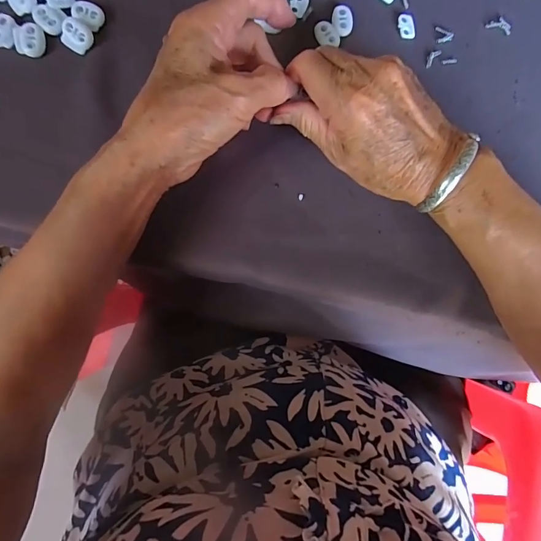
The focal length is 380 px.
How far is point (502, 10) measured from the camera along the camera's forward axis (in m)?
0.310

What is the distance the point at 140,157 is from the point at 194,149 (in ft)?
0.098

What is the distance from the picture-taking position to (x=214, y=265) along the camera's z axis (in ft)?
0.890

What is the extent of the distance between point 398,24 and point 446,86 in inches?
2.37

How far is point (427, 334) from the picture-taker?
308mm

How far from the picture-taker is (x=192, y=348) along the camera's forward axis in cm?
34.0

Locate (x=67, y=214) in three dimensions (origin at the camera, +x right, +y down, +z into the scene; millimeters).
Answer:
(-108, -30, 204)

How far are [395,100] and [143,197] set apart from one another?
0.155 m

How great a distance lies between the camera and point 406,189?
24.4 cm

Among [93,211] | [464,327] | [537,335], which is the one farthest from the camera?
[464,327]

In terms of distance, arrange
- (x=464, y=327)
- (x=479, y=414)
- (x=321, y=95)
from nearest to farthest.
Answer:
(x=321, y=95), (x=464, y=327), (x=479, y=414)

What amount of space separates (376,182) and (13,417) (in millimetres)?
255

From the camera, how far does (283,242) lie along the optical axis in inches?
11.02

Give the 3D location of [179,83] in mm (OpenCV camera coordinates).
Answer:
(-48, -98, 200)

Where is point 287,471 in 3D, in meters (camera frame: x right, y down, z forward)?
(0.010, 0.122, 0.234)

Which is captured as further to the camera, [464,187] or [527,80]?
[527,80]

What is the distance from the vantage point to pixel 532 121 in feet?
1.003

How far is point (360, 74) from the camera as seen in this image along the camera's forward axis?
22.1cm

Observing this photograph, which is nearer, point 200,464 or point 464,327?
point 200,464

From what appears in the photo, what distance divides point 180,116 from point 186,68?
0.093 feet

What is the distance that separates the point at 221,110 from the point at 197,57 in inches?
1.23

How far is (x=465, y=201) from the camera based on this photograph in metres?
0.236

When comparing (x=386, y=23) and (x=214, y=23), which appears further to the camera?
(x=386, y=23)
